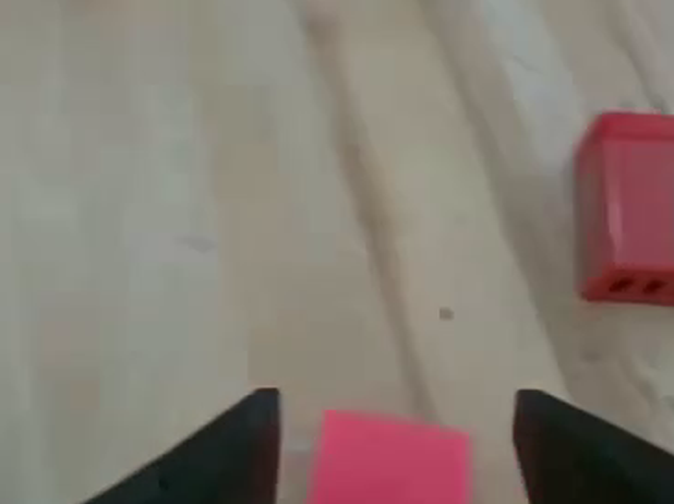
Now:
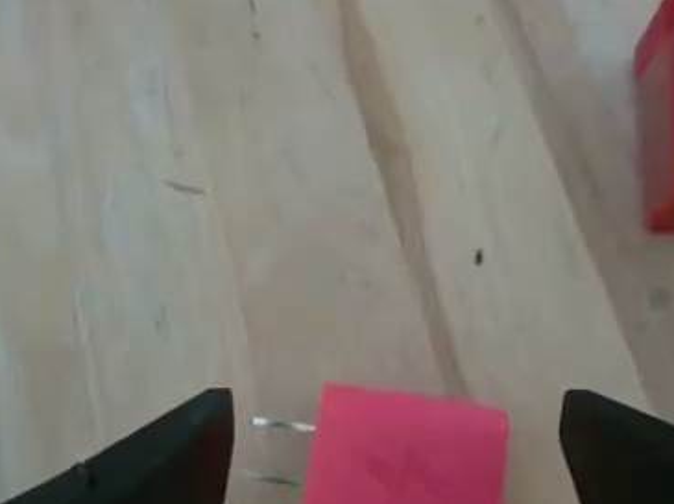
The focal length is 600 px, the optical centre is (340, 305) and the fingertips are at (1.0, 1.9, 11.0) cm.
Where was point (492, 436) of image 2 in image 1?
[459, 454]
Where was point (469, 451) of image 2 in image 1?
[442, 466]
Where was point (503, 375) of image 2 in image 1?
[466, 409]
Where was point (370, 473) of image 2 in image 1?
[363, 484]
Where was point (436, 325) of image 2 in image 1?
[411, 368]
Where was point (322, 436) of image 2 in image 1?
[324, 453]
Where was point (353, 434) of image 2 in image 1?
[350, 452]
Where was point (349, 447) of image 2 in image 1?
[347, 462]
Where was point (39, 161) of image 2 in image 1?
[68, 213]
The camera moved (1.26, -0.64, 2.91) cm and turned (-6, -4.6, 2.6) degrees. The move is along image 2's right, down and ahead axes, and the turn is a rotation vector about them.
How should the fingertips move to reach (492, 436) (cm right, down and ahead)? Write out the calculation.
Match in image 1: (459, 454)
Lens distortion: small
Corrected for the turn = (459, 454) rotated by (6, 4.6, -2.6) degrees = (512, 384)
Shift in y = 384 − 436 = -52 px
Pixels from centre = 384 − 305 = 79 px
Depth = (focal length × move down − pixels from centre × move ahead) ÷ shift = (600 × (-0.64) − 79 × 2.91) ÷ (-52) = (-384 − 229.89) ÷ (-52) = -613.89 ÷ (-52) = 11.8 cm
Right of the camera = (x − centre x) × depth ÷ focal length = (492 − 340) × 11.8 ÷ 600 = 3.0 cm
Down from the camera = (y − centre y) × depth ÷ focal length = (436 − 305) × 11.8 ÷ 600 = 2.6 cm
Offset = (right, down, depth) − fingertips = (3.0, 2.6, 11.8) − (1.0, 1.9, 11.0) = (2.0, 0.7, 0.8) cm
Between the fingers? maybe
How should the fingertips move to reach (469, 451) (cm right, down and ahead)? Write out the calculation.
Match in image 1: (442, 466)
Lens distortion: small
Corrected for the turn = (442, 466) rotated by (6, 4.6, -2.6) degrees = (495, 397)
Shift in y = 397 − 451 = -54 px
Pixels from centre = 397 − 305 = 92 px
Depth = (focal length × move down − pixels from centre × move ahead) ÷ shift = (600 × (-0.64) − 92 × 2.91) ÷ (-54) = (-384 − 267.72) ÷ (-54) = -651.72 ÷ (-54) = 12.1 cm
Right of the camera = (x − centre x) × depth ÷ focal length = (469 − 340) × 12.1 ÷ 600 = 2.6 cm
Down from the camera = (y − centre y) × depth ÷ focal length = (451 − 305) × 12.1 ÷ 600 = 2.9 cm
Offset = (right, down, depth) − fingertips = (2.6, 2.9, 12.1) − (1.0, 1.9, 11.0) = (1.6, 1.0, 1.1) cm
Between the fingers? maybe
